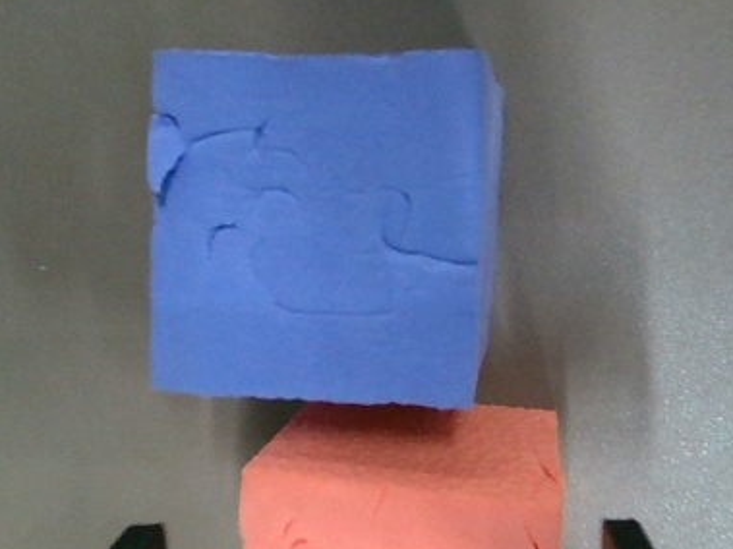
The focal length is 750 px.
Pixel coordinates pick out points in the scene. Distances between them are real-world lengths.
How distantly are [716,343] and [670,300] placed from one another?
15 millimetres

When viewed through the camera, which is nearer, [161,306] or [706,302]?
[161,306]

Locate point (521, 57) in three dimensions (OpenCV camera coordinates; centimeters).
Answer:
(3.7, -5.2, 17.6)

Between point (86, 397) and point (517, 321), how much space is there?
11.8cm

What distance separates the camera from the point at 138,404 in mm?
206

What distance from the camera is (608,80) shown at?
0.566ft

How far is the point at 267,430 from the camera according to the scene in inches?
7.84

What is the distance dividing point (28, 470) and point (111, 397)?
0.110 ft

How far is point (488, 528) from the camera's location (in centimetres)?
12.9

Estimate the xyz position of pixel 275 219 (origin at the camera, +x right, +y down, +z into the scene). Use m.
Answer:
(-0.015, -0.010, 0.132)

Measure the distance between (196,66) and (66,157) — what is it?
8.8 cm

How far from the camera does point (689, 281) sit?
0.173m

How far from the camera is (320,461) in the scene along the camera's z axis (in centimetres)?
14.0

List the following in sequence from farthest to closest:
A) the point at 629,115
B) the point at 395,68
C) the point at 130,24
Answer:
1. the point at 130,24
2. the point at 629,115
3. the point at 395,68

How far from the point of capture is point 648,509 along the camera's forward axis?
0.180 metres

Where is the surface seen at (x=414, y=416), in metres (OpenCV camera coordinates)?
(0.011, 0.031, 0.165)

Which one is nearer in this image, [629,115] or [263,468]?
[263,468]

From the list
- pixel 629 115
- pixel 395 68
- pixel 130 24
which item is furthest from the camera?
pixel 130 24

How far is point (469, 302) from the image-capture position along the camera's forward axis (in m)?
0.127

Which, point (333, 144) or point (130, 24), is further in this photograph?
point (130, 24)

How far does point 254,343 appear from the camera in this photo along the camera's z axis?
0.135m

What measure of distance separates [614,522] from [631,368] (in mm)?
47
